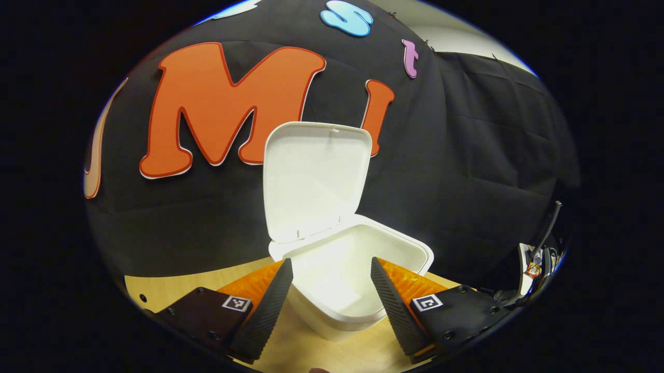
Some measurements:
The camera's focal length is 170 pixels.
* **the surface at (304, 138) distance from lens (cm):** 21.5
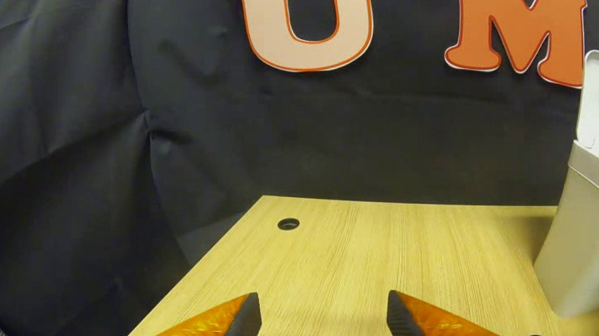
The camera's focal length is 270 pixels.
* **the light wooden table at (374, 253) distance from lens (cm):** 43.6
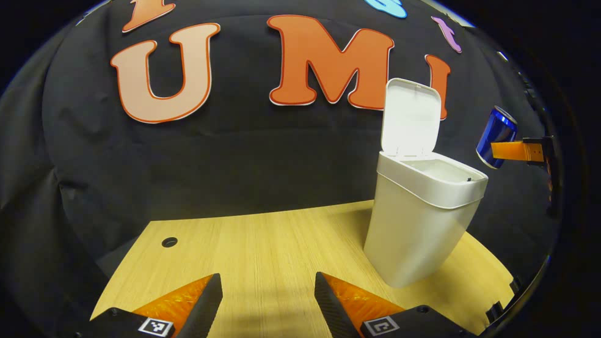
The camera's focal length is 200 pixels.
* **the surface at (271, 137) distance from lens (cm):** 50.5
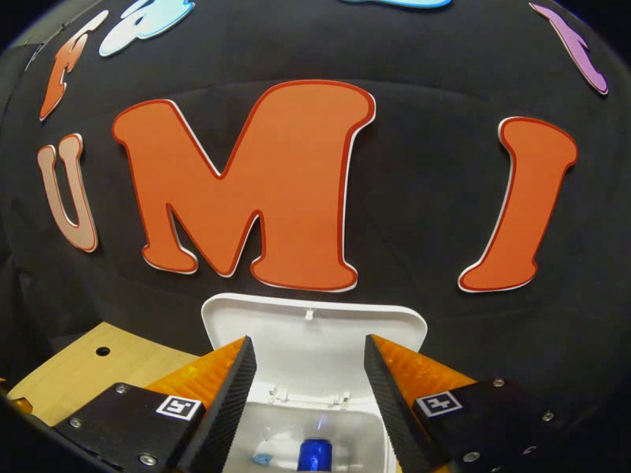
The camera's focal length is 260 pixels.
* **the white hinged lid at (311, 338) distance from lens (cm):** 19.1
